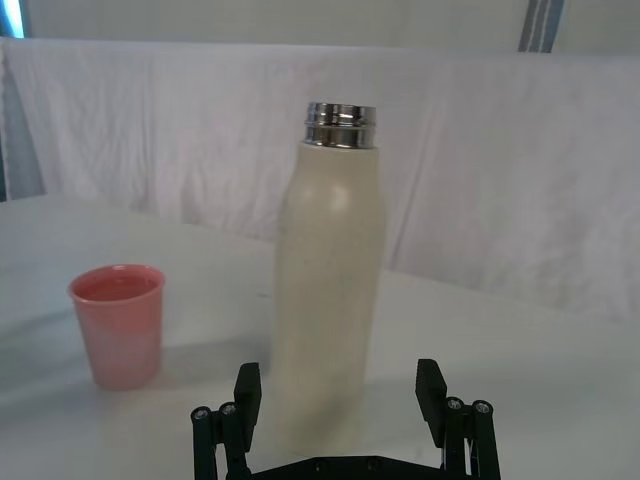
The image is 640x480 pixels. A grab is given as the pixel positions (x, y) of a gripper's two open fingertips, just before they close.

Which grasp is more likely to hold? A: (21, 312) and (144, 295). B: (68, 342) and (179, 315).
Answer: B

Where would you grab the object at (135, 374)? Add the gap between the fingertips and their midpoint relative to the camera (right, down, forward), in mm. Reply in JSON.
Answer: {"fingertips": [[56, 326], [180, 306]], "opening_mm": 89, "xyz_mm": [-159, 55, 312]}

